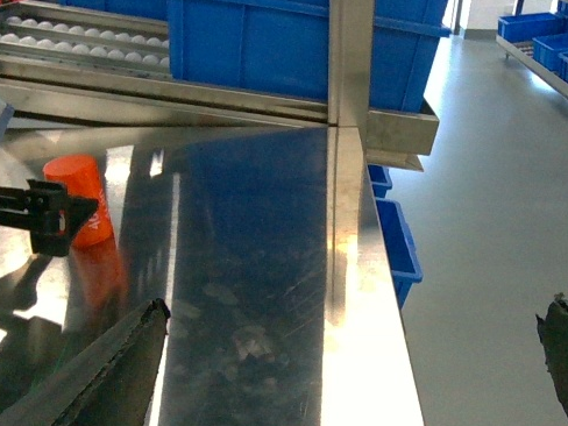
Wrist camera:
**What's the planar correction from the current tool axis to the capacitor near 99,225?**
Left: 22.6 cm, down: 17.9 cm.

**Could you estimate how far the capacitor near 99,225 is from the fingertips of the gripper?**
About 42.7 cm.

